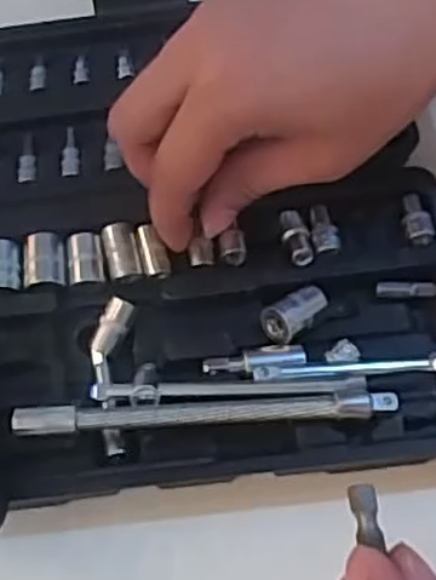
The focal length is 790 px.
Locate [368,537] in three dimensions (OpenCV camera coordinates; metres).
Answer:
(0.036, 0.059, 0.201)

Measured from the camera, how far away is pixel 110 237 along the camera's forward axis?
32.1 cm

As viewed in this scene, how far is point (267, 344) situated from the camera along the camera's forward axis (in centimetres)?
30.9

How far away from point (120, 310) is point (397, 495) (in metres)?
0.120

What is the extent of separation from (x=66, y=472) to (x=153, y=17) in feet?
0.783

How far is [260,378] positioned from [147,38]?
0.672 feet

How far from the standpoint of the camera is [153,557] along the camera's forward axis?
28.4 centimetres

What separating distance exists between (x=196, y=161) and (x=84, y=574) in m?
0.148

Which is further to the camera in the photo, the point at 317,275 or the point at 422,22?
the point at 317,275

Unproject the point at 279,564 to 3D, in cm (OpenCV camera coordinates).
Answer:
(2.0, 9.2, 27.9)

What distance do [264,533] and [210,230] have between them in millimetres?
114

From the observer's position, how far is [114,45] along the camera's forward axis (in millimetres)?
401

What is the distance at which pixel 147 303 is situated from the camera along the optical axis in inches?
12.68

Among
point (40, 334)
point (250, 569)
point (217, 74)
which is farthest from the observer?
point (40, 334)

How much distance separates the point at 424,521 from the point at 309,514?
0.129ft

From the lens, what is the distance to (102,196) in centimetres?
33.5

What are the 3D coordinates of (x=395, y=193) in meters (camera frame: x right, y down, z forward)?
(0.074, -0.041, 0.334)

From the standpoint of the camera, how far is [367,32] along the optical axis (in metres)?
0.256

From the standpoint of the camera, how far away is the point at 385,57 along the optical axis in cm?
25.7

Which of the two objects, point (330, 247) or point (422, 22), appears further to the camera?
point (330, 247)

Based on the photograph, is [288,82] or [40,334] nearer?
[288,82]

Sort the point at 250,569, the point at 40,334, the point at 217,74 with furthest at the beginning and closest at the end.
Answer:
1. the point at 40,334
2. the point at 250,569
3. the point at 217,74

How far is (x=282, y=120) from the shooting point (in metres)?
0.264
